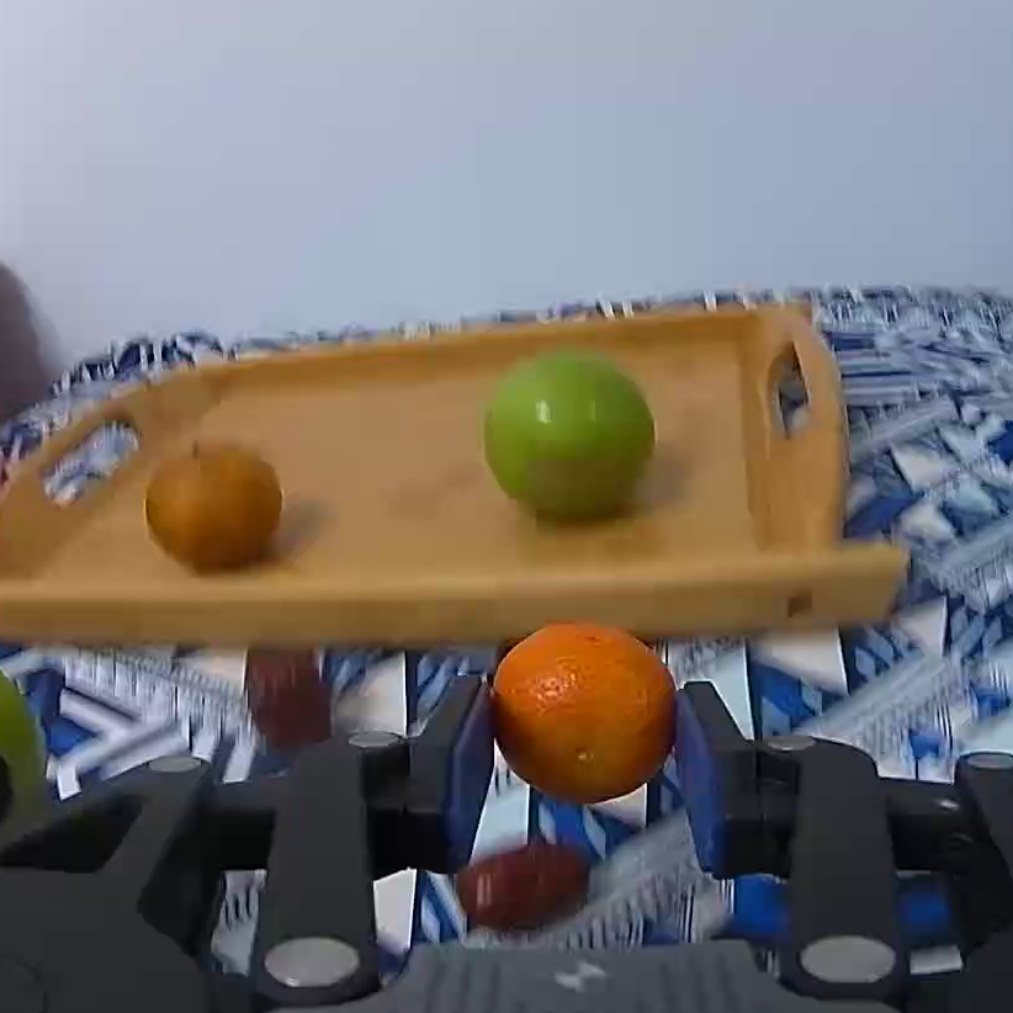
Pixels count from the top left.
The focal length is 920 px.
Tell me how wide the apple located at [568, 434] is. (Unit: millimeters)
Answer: Around 60 millimeters, I'd say.
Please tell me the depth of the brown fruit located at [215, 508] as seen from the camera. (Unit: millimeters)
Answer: Depth: 310 millimeters.
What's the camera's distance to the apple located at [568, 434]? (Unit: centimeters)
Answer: Maybe 30.4 centimeters.
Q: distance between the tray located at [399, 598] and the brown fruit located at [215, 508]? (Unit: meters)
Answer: I get 0.089 meters.
